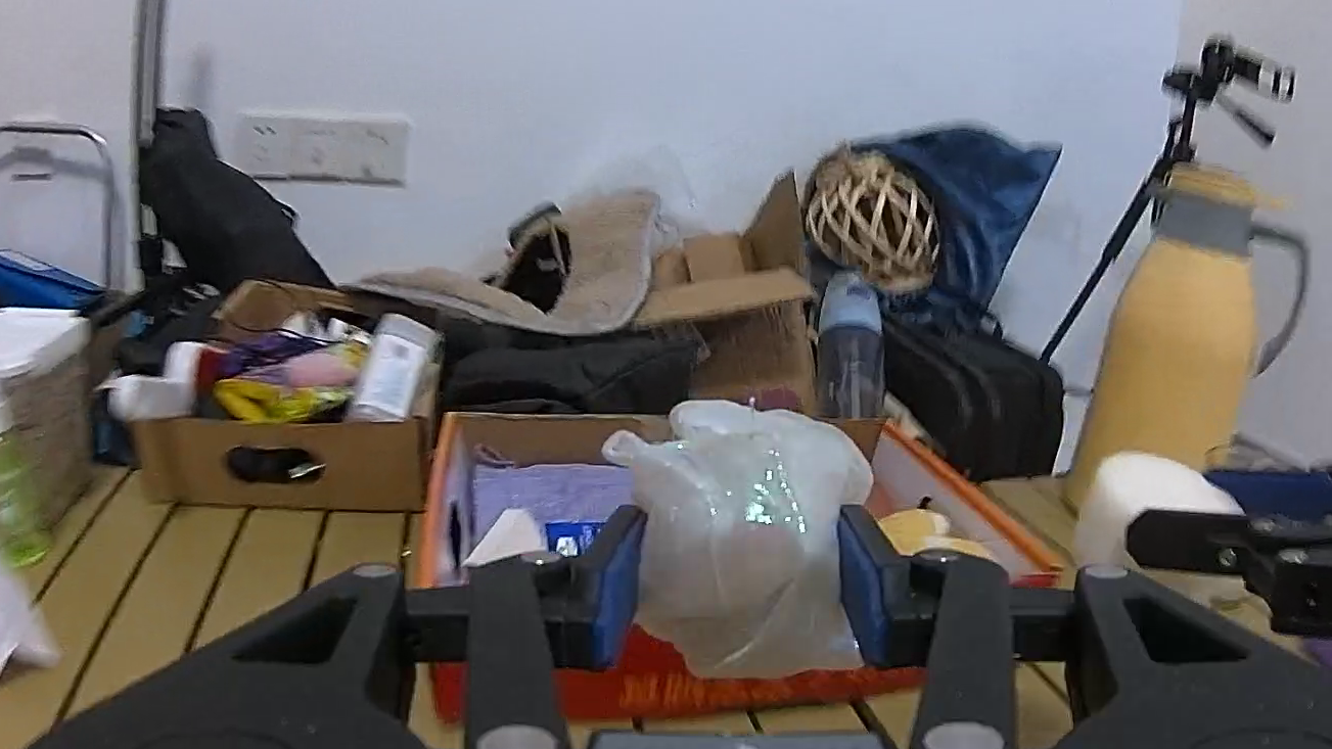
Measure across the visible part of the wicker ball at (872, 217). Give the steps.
Physical size: about 20.7 cm
Endpoints: (812, 180), (937, 257)
Size in pixels = sqrt((937 - 812)^2 + (257 - 180)^2) = 147 px
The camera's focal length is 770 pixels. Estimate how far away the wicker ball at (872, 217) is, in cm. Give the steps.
Depth = focal length * physical size / size in pixels = 770 * 20.7 / 147 = 108.4 cm
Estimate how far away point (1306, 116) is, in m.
1.76
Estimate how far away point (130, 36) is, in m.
0.75
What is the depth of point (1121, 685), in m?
0.07
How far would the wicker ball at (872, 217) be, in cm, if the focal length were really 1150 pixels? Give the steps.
Depth = focal length * physical size / size in pixels = 1150 * 20.7 / 147 = 161.9 cm
